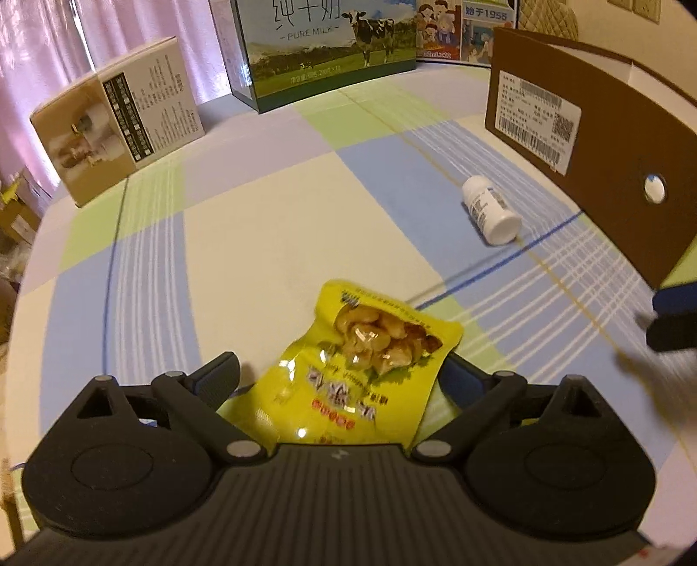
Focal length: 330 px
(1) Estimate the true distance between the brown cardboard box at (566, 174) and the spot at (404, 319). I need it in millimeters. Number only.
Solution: 205
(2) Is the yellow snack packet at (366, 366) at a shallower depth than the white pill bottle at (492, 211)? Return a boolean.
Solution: true
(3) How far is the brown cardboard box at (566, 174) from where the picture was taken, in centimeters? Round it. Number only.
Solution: 22
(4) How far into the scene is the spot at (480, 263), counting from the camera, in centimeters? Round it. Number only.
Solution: 19
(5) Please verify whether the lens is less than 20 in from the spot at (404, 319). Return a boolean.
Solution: true
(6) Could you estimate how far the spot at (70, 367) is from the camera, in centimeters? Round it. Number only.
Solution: 16
